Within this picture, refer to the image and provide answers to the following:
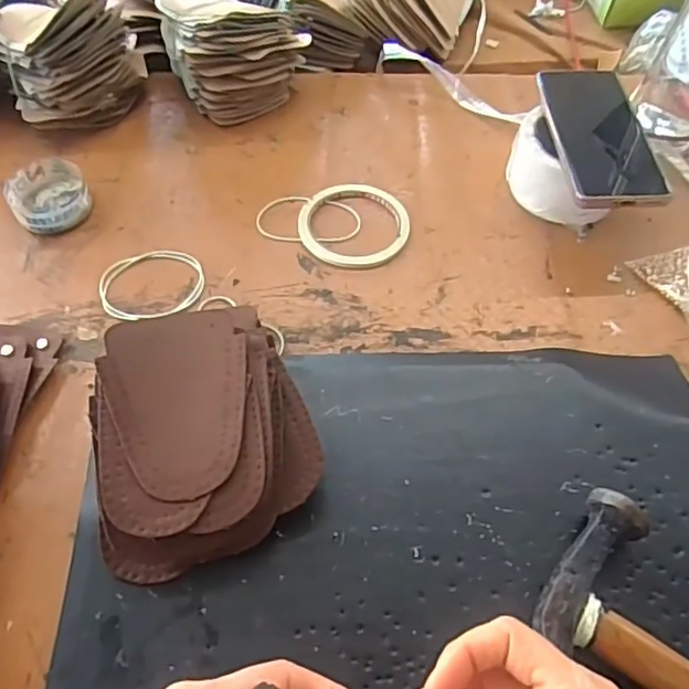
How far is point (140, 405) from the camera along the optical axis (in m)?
0.383

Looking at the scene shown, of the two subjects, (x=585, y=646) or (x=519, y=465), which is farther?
(x=519, y=465)

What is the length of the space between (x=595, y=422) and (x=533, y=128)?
0.268 metres

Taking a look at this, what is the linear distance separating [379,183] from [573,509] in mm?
336

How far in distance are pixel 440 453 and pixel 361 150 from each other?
0.327 metres

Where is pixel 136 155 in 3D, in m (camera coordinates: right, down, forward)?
(-0.198, -0.181, 0.607)

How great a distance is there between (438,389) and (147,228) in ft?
0.964

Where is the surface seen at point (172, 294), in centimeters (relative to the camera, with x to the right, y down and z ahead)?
(-13.7, -4.0, 51.0)

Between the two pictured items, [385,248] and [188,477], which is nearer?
[188,477]

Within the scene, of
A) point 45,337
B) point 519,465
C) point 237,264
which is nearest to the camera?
point 519,465

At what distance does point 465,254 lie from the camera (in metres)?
0.536

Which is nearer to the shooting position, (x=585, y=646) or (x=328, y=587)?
(x=585, y=646)

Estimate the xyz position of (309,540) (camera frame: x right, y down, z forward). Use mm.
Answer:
(-21, 117, 380)

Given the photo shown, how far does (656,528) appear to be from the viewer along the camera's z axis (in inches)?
15.16

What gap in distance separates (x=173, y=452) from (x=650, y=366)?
345 millimetres

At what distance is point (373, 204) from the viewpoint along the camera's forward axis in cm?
56.3

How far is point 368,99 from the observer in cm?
65.1

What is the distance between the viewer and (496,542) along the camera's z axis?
38.0cm

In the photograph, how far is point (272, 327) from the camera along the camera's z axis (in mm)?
490

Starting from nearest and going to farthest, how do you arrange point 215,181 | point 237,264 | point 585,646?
point 585,646 < point 237,264 < point 215,181

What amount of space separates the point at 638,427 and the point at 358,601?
0.711ft

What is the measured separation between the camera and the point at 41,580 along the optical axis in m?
0.383

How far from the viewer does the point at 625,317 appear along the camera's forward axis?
50.0cm
